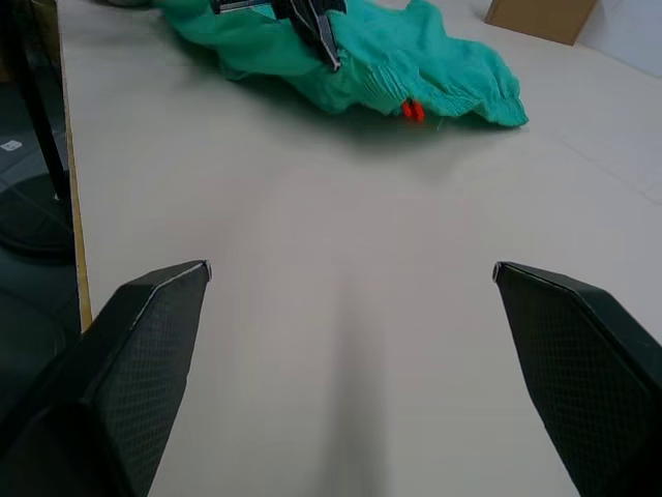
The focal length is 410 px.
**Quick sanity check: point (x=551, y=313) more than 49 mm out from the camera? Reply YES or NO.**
YES

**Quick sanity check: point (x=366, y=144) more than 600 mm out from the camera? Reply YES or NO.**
NO

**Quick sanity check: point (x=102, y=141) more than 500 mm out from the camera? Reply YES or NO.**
NO

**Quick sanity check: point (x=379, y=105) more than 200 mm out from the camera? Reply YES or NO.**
YES

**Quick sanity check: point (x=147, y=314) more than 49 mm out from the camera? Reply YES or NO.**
YES

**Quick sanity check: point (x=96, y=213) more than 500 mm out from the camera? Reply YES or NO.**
NO

